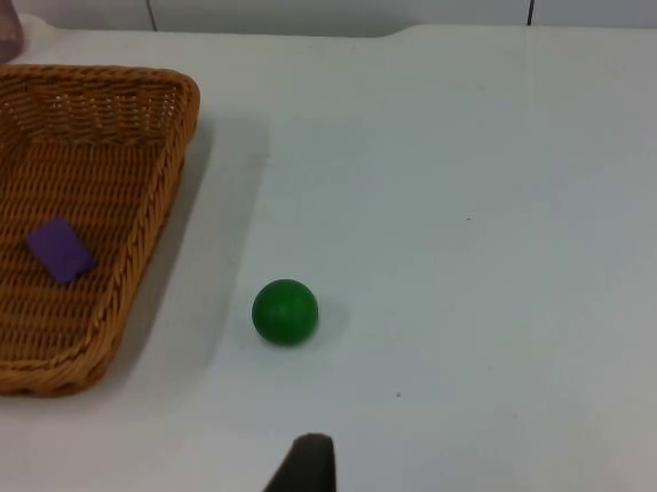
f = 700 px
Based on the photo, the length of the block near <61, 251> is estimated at 42 mm.
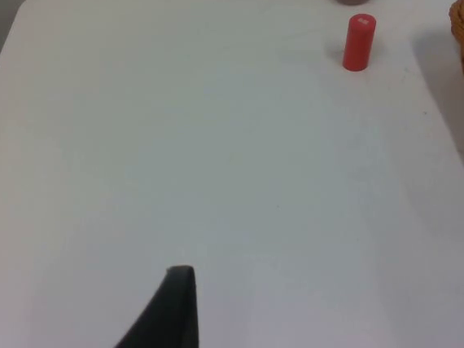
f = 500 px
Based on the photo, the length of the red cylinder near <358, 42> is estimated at 67 mm.
